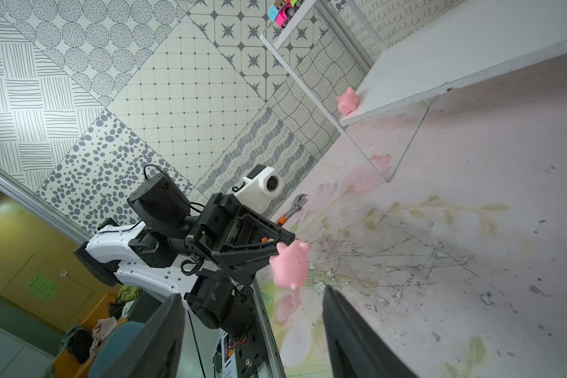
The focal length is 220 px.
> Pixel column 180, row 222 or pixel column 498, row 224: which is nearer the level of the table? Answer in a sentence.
It's pixel column 498, row 224.
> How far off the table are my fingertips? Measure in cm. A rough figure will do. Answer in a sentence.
The drop is 26 cm.
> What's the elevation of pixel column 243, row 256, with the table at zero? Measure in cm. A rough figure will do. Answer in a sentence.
Its height is 22 cm.
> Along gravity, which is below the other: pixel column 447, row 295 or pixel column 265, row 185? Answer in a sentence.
It's pixel column 447, row 295.
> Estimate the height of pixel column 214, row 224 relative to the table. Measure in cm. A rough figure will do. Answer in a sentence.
It's 25 cm up.
